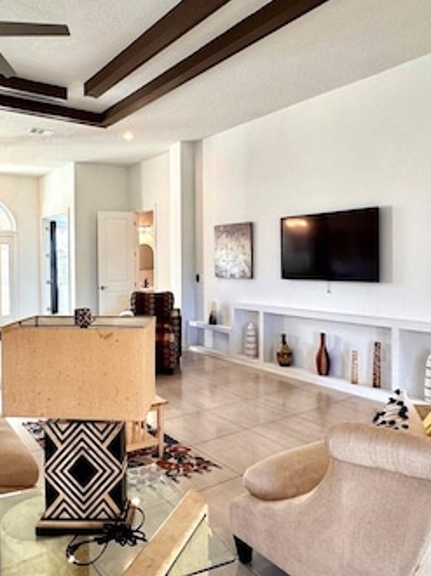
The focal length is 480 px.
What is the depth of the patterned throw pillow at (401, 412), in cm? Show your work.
Endpoints: (372, 420), (422, 420)
Real size ≈ 21.4 cm
Size in pixels = 422 - 372 = 50 px
Distance = focal length * real size / size in pixels = 480 * 21.4 / 50 = 205.4 cm
